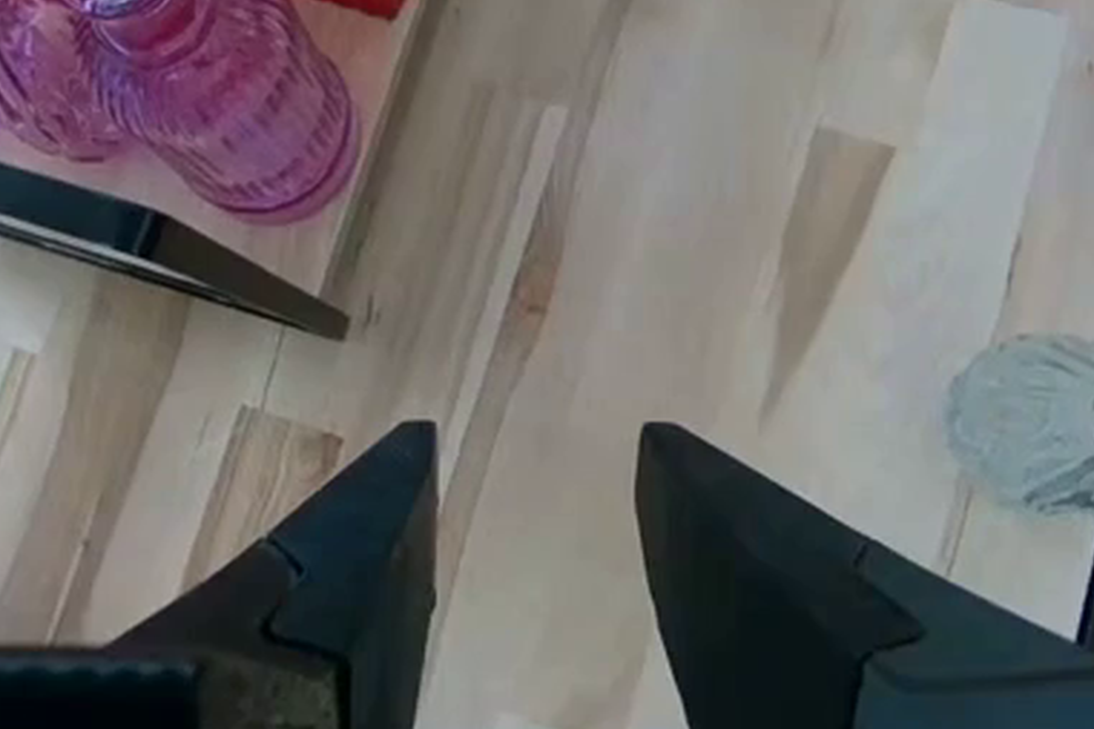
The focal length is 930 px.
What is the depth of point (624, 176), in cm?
36.9
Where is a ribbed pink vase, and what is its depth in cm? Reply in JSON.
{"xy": [219, 84], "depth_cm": 24.5}
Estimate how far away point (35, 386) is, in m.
0.380
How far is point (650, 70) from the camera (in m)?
0.374
